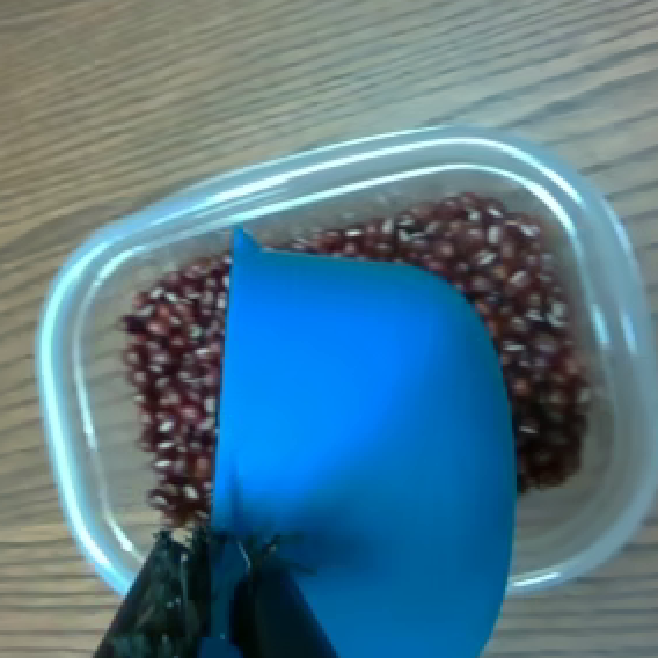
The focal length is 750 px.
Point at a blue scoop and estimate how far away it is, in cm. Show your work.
Location: (364, 443)
Edges: (219, 459), (512, 480)
Apparent span = sqrt((512 - 219)^2 + (480 - 459)^2) = 294 px
Actual span: about 4.3 cm
Distance from the camera = focal length * actual span / apparent span = 750 * 4.3 / 294 = 11.0 cm
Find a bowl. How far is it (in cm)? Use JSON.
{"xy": [327, 186], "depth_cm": 19.5}
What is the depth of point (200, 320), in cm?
23.1
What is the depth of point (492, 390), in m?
0.117
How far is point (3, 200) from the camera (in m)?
0.309
